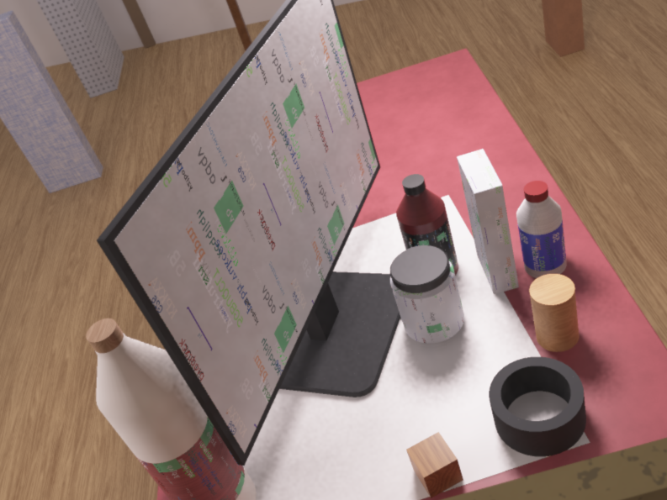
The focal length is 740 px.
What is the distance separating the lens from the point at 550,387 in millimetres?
873

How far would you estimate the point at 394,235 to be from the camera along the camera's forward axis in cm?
117.4

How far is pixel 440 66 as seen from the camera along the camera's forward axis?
5.057 ft

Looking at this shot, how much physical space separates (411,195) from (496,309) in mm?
192

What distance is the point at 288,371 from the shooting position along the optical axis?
1.01 meters

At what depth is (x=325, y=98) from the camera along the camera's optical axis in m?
0.98

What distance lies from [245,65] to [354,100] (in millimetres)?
301

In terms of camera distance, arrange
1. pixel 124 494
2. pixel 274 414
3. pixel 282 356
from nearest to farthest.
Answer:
1. pixel 282 356
2. pixel 274 414
3. pixel 124 494

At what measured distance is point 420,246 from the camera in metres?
0.97

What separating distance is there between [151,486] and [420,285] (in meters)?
1.22

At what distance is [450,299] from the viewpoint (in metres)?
0.94

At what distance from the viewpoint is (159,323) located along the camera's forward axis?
67.7 cm

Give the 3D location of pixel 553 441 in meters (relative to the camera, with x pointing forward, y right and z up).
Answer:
(0.803, 0.237, -0.207)

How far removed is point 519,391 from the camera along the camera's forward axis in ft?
2.89

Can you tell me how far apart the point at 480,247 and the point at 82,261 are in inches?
79.48

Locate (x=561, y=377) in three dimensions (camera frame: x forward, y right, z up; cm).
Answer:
(84.2, 25.9, -14.5)

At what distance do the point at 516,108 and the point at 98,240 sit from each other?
89.76 inches

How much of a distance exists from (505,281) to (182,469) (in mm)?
493

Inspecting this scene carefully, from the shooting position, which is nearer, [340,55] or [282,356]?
[282,356]

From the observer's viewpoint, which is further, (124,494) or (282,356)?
(124,494)

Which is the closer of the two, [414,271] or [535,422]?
[535,422]

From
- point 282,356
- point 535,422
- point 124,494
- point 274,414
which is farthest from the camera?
point 124,494

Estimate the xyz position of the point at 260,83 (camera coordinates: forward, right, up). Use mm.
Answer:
(831, -82, 186)
